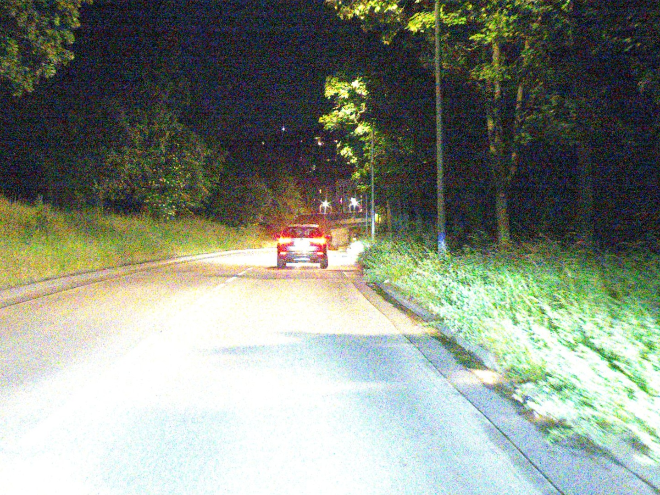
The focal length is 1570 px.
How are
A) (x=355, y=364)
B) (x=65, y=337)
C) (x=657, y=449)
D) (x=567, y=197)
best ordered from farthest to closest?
(x=567, y=197)
(x=65, y=337)
(x=355, y=364)
(x=657, y=449)

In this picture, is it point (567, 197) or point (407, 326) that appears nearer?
point (407, 326)

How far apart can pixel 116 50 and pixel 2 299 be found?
32133mm

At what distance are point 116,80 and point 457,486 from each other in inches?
2022

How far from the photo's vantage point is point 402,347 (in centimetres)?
1935

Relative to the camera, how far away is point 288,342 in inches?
769

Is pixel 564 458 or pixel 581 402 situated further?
pixel 581 402

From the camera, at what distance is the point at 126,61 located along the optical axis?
5958cm

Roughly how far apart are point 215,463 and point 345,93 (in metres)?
61.5

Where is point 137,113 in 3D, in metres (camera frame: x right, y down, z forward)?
(-7.23, -5.03, 59.07)

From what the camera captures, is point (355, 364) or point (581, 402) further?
point (355, 364)

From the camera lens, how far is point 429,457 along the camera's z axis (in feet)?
33.7

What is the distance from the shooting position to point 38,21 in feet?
101

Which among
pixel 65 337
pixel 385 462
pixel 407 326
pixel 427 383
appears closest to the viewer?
pixel 385 462

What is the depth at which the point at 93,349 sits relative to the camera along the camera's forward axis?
1827cm

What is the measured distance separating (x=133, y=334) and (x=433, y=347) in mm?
4165

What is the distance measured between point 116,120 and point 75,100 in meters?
1.73

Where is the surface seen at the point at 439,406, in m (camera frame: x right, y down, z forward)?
(0.91, 1.32, 13.14)

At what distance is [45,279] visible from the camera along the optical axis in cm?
3358

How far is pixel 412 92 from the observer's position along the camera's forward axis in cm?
4370

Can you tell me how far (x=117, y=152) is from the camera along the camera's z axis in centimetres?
5845

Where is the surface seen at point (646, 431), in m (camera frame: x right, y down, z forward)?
(2.02, 1.17, 10.12)

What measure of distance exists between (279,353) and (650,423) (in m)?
8.38
